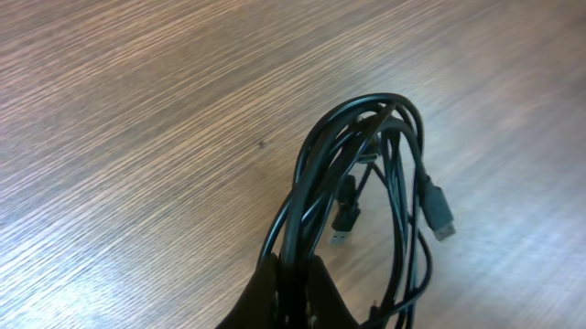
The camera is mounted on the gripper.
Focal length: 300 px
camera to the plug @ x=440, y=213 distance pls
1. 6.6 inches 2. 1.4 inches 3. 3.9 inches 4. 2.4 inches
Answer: 1
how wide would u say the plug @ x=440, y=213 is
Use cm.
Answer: 1.4 centimetres
